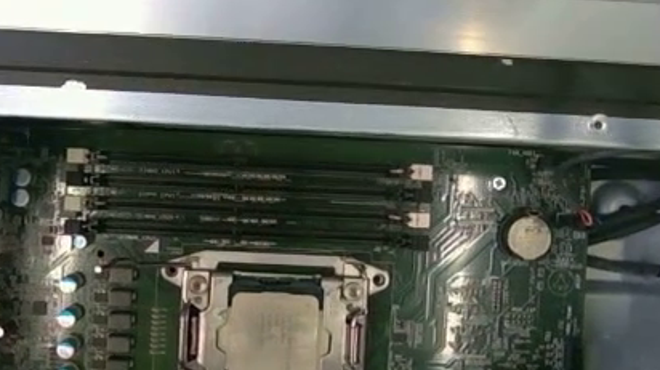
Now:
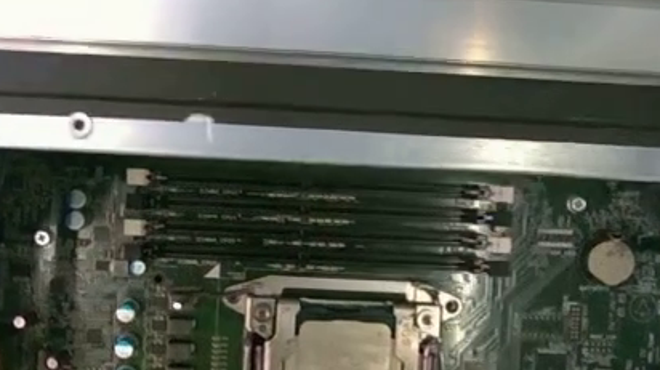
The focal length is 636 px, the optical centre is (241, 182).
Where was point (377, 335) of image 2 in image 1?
[306, 306]
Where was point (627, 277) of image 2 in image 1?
[544, 252]
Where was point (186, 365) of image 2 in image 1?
[127, 335]
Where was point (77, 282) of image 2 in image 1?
[24, 257]
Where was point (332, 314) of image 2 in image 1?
[263, 287]
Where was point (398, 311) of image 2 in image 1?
[325, 284]
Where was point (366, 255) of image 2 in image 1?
[296, 231]
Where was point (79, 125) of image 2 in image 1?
out of view
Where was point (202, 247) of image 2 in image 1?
[142, 223]
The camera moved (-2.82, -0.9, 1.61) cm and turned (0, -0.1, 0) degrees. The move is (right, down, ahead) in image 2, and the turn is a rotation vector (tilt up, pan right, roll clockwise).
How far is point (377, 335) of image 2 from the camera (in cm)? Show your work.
Same point in image 1: (306, 306)
Lens distortion: small
Corrected for the turn = (306, 306) rotated by (0, 0.1, 0) degrees = (307, 306)
Parallax in x = 307 - 377 = -70 px
Pixels from centre = 307 - 241 = 66 px
Depth = (focal length × move right - pixels from centre × move ahead) / parallax = (636 × (-2.82) - 66 × 1.61) / (-70) = (-1793.52 - 106.26) / (-70) = -1899.78 / (-70) = 27.1 cm
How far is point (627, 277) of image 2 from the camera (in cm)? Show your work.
Same point in image 1: (544, 252)
Lens distortion: small
Corrected for the turn = (544, 252) rotated by (0, 0.1, 0) degrees = (545, 252)
Parallax in x = 545 - 627 = -82 px
Pixels from centre = 545 - 241 = 304 px
Depth = (focal length × move right - pixels from centre × move ahead) / parallax = (636 × (-2.82) - 304 × 1.61) / (-82) = (-1793.52 - 489.44) / (-82) = -2282.96 / (-82) = 27.8 cm
